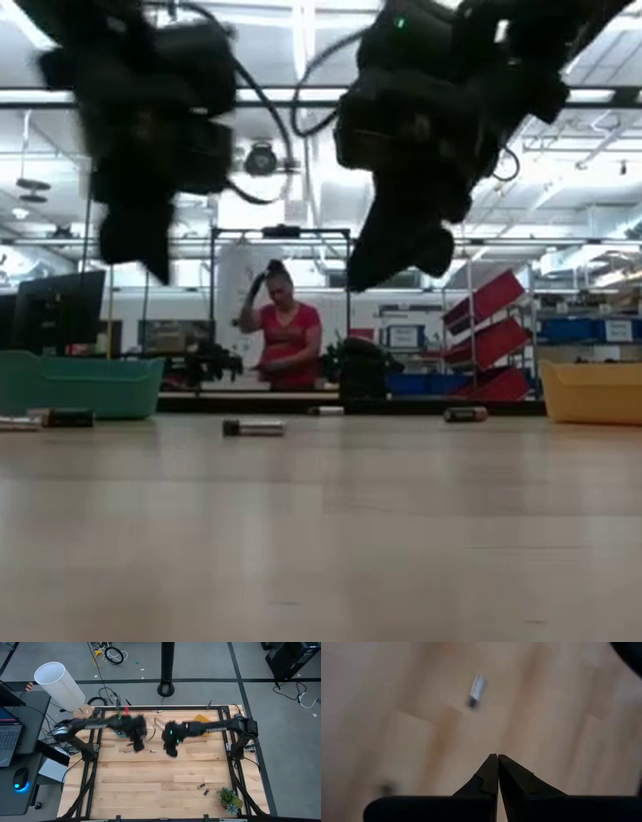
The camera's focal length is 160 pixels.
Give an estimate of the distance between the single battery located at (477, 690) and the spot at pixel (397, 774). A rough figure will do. 14 cm.
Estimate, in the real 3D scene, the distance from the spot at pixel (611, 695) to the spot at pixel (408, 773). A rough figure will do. 35 cm.
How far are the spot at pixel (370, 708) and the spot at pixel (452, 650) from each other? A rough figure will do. 11 cm.
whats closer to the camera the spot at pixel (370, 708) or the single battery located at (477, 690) The spot at pixel (370, 708).
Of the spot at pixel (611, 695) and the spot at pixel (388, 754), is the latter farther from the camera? No.
